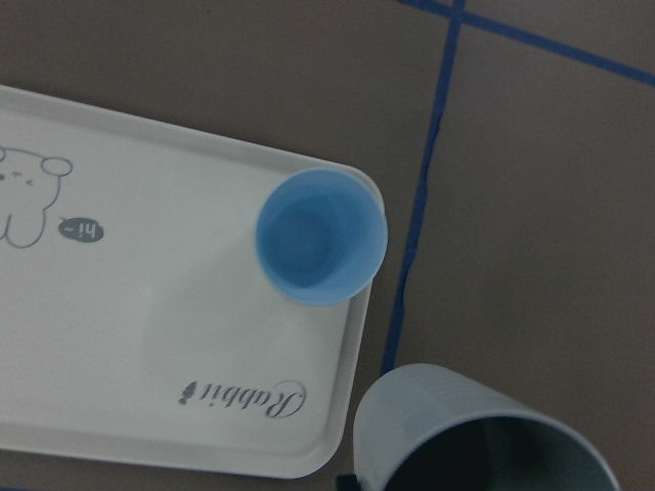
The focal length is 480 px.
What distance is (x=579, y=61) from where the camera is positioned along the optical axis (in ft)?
1.318

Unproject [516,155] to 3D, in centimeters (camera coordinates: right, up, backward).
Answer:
(15.4, 7.5, -38.8)

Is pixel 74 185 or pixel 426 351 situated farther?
pixel 426 351

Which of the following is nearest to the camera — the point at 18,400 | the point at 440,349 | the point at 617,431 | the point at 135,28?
the point at 18,400

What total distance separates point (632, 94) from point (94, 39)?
1.425ft

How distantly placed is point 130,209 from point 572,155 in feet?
1.154

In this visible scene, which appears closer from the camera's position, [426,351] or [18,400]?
[18,400]

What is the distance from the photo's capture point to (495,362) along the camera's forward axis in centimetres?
38.1

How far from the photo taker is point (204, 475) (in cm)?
33.1

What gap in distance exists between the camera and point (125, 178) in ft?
1.067

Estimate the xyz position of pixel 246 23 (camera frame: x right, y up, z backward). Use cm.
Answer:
(-6.0, 16.4, -34.6)

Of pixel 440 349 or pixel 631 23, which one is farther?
pixel 631 23

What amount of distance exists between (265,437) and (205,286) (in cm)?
11.6

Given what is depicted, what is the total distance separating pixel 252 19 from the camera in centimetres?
34.7

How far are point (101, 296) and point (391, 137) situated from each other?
23.8 centimetres

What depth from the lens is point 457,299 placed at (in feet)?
1.231

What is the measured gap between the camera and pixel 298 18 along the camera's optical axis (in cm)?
35.4

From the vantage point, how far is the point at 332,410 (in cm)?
35.0

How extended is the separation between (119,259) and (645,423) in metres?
0.448

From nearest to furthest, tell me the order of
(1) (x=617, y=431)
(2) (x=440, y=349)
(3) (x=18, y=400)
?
(3) (x=18, y=400), (2) (x=440, y=349), (1) (x=617, y=431)

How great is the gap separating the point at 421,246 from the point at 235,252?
14.1 centimetres

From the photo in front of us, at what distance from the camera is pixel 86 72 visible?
0.324 meters

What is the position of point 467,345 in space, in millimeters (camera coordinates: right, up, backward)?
(110, -77, -376)
